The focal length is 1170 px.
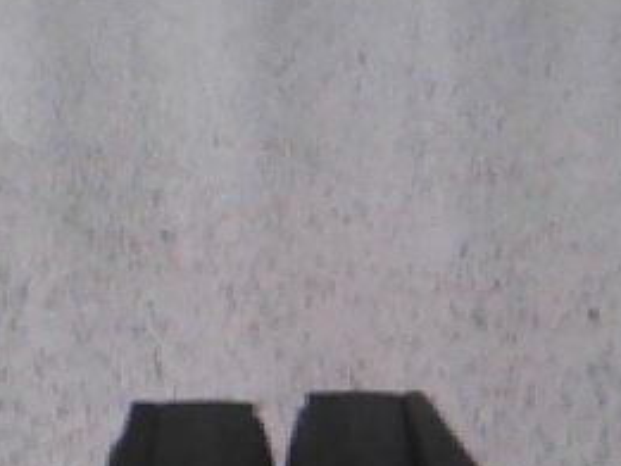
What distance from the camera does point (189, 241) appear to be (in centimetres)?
35.6

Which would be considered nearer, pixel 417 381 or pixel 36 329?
pixel 417 381

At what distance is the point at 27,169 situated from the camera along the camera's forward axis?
40.7cm

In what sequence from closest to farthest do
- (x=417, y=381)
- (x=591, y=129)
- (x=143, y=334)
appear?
(x=417, y=381)
(x=143, y=334)
(x=591, y=129)

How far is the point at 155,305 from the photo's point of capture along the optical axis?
32.4 cm

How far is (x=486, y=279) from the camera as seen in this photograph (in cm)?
33.1

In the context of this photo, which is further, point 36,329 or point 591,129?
point 591,129

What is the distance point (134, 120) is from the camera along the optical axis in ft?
1.459

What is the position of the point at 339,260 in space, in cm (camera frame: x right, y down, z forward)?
(0.8, 0.8, 34.3)

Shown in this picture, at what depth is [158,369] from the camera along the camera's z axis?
0.296 metres

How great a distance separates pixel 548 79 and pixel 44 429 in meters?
0.272

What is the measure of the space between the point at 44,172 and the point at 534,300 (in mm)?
179

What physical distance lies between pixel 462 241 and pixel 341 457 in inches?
10.10

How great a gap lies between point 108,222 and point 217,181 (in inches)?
1.70

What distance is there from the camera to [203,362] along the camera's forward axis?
298 mm

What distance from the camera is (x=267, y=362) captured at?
298mm

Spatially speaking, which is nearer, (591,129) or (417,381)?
(417,381)

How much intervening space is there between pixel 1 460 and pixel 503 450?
4.43 inches

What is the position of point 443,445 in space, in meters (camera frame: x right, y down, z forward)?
(0.011, 0.018, 0.099)

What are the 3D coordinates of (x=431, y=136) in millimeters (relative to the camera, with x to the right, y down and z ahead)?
(44, -35, 422)

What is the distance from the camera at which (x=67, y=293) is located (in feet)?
1.083

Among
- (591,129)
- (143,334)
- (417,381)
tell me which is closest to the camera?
(417,381)

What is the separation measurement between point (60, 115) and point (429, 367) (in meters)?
0.217
